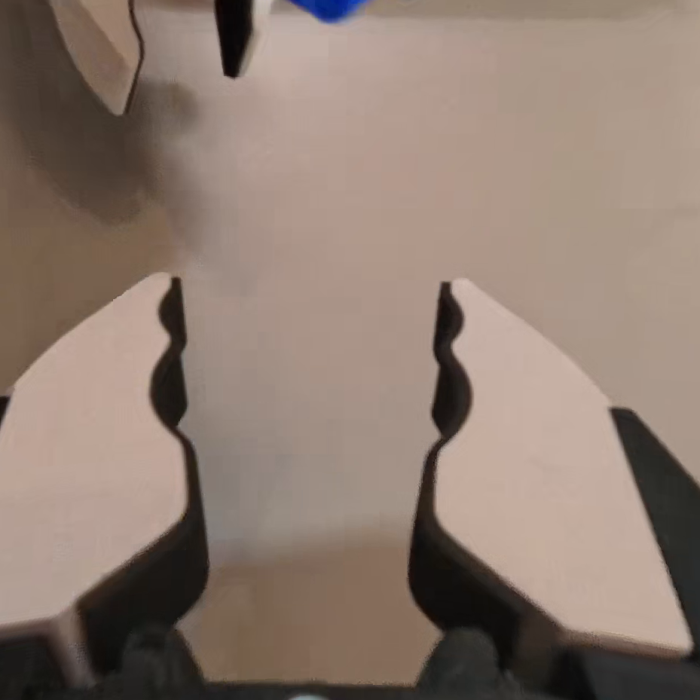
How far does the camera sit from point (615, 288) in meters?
0.295

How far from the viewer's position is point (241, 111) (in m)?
0.246

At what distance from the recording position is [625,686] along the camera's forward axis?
6.2cm

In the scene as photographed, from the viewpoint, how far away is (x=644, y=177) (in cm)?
30.9

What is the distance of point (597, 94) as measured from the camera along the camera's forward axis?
306 millimetres

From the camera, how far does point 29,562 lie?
67mm

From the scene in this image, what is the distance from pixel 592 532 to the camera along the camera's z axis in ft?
0.251
